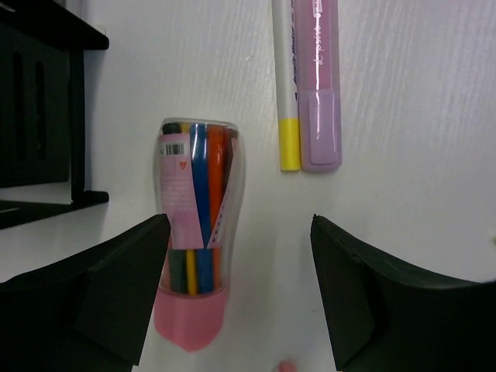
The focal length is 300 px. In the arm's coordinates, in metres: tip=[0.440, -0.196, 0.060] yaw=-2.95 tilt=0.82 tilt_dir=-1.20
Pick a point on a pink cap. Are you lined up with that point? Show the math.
Pink cap: pixel (188, 321)
Where the gripper would land if lowered vertically: (253, 210)
Offset right in the image ≈ -0.029 m
Offset up in the image ≈ -0.055 m
Image right, in the arm's axes = (cos(yaw), sin(yaw)) = (cos(-2.95), sin(-2.95)) = (-0.982, -0.190)
Image up, in the arm's axes = (-sin(yaw), cos(yaw)) = (0.190, -0.982)
Move = offset right · image right + offset up · image up = -0.029 · (-0.982, -0.190) + (-0.055) · (0.190, -0.982) = (0.018, 0.060) m
New position = tip + move = (0.440, -0.196) + (0.018, 0.060) = (0.458, -0.136) m
Distance to move = √(0.018² + 0.060²) = 0.063 m
Lined up (within 0.02 m)? 0.063 ≥ 0.02, so no
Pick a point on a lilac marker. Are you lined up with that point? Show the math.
Lilac marker: pixel (318, 46)
Where the gripper would land if lowered vertically: (253, 210)
Offset right in the image ≈ 0.041 m
Offset up in the image ≈ 0.099 m
Image right, in the arm's axes = (cos(yaw), sin(yaw)) = (cos(-2.95), sin(-2.95)) = (-0.982, -0.190)
Image up, in the arm's axes = (-sin(yaw), cos(yaw)) = (0.190, -0.982)
Move = offset right · image right + offset up · image up = 0.041 · (-0.982, -0.190) + 0.099 · (0.190, -0.982) = (-0.021, -0.105) m
New position = tip + move = (0.440, -0.196) + (-0.021, -0.105) = (0.419, -0.301) m
Distance to move = √((-0.021)² + (-0.105)²) = 0.107 m
Lined up (within 0.02 m)? 0.107 ≥ 0.02, so no
